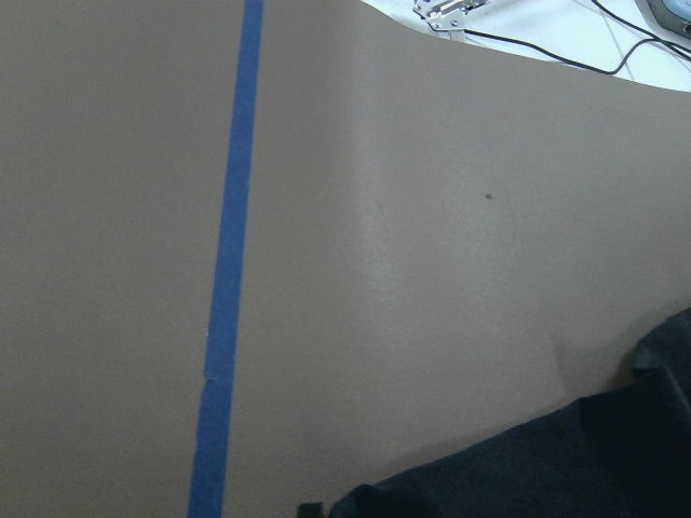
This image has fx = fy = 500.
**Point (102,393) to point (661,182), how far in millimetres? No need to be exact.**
It comes to 304 millimetres.

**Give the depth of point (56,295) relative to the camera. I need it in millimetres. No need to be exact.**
Roughly 171 millimetres.

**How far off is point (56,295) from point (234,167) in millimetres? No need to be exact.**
Looks like 86 millimetres.

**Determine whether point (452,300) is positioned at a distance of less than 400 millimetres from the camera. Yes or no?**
yes

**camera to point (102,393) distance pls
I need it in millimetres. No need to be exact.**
The depth is 160 millimetres.

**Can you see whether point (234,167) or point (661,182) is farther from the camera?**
The more distant is point (661,182).

